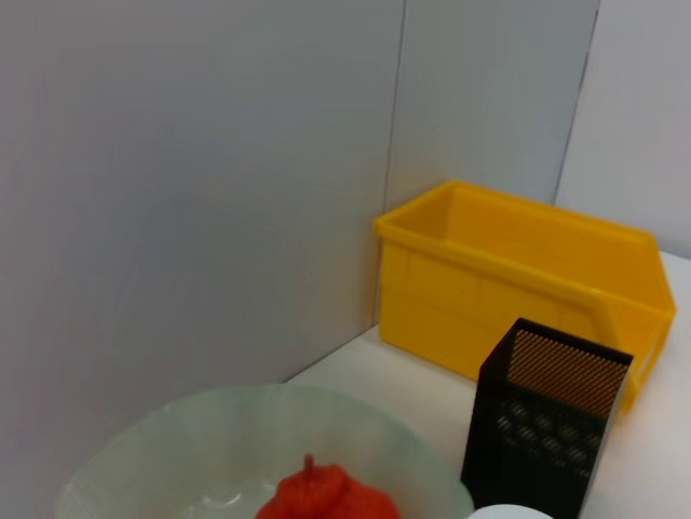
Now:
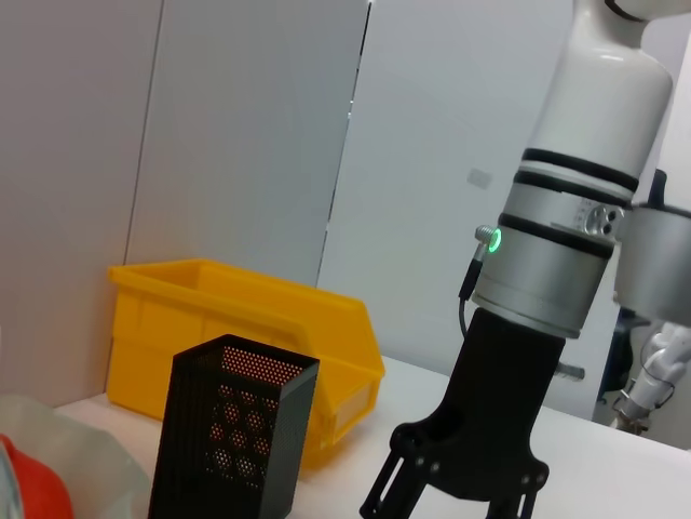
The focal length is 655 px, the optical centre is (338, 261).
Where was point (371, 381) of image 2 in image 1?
[663, 325]
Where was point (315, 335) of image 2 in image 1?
[591, 268]
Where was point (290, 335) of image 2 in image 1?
[585, 306]
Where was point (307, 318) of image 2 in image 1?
[580, 249]
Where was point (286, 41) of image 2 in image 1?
out of view
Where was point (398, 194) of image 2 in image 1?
[673, 54]
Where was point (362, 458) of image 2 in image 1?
[652, 409]
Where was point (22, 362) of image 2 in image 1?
[307, 322]
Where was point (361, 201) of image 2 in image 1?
[622, 66]
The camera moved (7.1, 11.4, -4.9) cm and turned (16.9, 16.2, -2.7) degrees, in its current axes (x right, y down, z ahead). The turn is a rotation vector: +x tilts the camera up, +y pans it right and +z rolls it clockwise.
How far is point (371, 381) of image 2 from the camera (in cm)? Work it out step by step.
Same point in image 1: (663, 325)
Lens distortion: small
Corrected for the turn = (663, 325) rotated by (-16.9, -16.2, 2.7) degrees = (462, 528)
Shift in y = 528 - 381 = 147 px
Pixels from centre = 528 - 261 = 267 px
Depth = (focal length * move down - pixels from centre * move ahead) / shift = (655 * 11.4 - 267 * (-4.9)) / 147 = (7467 - (-1308.3)) / 147 = 8775.3 / 147 = 59.7 cm
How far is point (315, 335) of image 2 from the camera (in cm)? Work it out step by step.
Same point in image 1: (591, 268)
Lens distortion: small
Corrected for the turn = (591, 268) rotated by (-16.9, -16.2, 2.7) degrees = (395, 469)
Shift in y = 469 - 335 = 134 px
Pixels from centre = 469 - 261 = 208 px
Depth = (focal length * move down - pixels from centre * move ahead) / shift = (655 * 11.4 - 208 * (-4.9)) / 134 = (7467 - (-1019.2)) / 134 = 8486.2 / 134 = 63.3 cm
